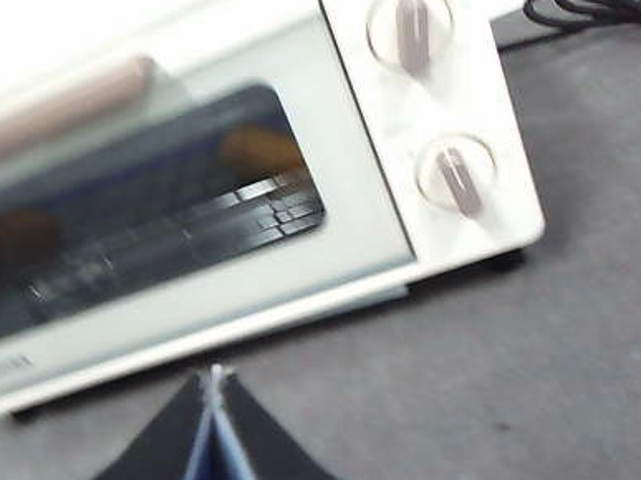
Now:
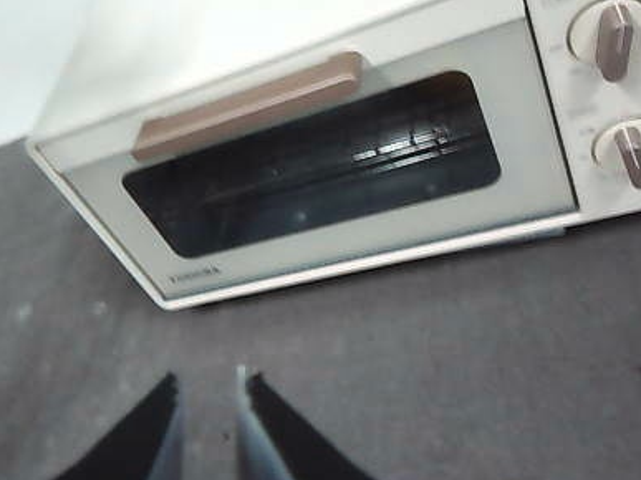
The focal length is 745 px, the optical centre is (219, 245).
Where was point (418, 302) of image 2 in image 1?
[257, 386]
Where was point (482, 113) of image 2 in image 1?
[295, 136]
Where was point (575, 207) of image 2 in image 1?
[412, 256]
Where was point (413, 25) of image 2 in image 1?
[205, 25]
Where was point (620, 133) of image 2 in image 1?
[441, 154]
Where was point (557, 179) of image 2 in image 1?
[386, 219]
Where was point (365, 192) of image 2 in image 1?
[185, 247]
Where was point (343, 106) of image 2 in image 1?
[147, 134]
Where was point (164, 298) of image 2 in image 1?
out of view
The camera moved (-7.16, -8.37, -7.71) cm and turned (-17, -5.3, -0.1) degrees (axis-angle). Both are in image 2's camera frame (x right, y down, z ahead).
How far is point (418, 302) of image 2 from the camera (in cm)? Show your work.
Match in image 1: (257, 386)
Lens distortion: small
Corrected for the turn = (257, 386) rotated by (17, 5.3, 0.1) degrees = (326, 163)
Disparity in y = 163 - 302 = -139 px
Pixels from centre = 163 - 245 = -82 px
Depth = (focal length * move down - pixels from centre * move ahead) / disparity = (745 * (-8.37) - (-82) * (-7.71)) / (-139) = (-6235.65 - 632.22) / (-139) = -6867.87 / (-139) = 49.4 cm
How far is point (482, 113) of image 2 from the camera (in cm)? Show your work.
Match in image 1: (295, 136)
Lens distortion: small
Corrected for the turn = (295, 136) rotated by (17, 5.3, 0.1) degrees = (377, -111)
Disparity in y = -111 - 113 = -224 px
Pixels from centre = -111 - 245 = -356 px
Depth = (focal length * move down - pixels from centre * move ahead) / disparity = (745 * (-8.37) - (-356) * (-7.71)) / (-224) = (-6235.65 - 2744.76) / (-224) = -8980.41 / (-224) = 40.1 cm
